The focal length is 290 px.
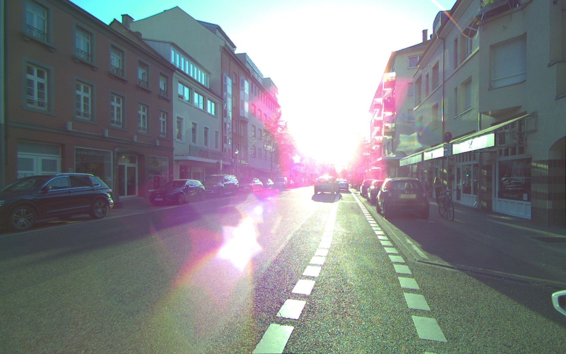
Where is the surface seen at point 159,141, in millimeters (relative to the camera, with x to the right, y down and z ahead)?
(-9559, -2782, 22161)

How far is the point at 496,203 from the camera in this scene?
41.3 feet

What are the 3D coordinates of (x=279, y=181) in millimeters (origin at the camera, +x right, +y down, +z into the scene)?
(-848, 306, 44414)

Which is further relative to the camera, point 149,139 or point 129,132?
point 149,139

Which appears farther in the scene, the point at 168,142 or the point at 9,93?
the point at 168,142

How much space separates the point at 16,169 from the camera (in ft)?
41.7

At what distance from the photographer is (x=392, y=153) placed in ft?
112

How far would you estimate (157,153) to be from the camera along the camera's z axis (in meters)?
22.0

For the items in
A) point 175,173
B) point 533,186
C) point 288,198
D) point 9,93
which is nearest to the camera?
point 533,186

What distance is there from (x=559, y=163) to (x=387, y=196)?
5421mm

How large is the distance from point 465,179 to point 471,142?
5.31m

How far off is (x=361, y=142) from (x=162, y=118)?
78.7 feet

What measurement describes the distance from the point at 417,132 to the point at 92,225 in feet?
79.8

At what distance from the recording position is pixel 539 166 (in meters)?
9.42

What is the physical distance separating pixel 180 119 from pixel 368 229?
21130mm

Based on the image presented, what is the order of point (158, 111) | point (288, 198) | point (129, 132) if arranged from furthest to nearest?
point (158, 111) → point (129, 132) → point (288, 198)

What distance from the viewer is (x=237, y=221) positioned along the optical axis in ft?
29.9

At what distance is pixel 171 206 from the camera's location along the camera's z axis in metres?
14.0

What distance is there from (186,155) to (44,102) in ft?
34.3

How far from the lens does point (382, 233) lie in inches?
313

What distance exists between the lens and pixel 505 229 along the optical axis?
8.39 m

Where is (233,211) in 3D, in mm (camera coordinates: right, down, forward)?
(-2040, 1228, 11554)
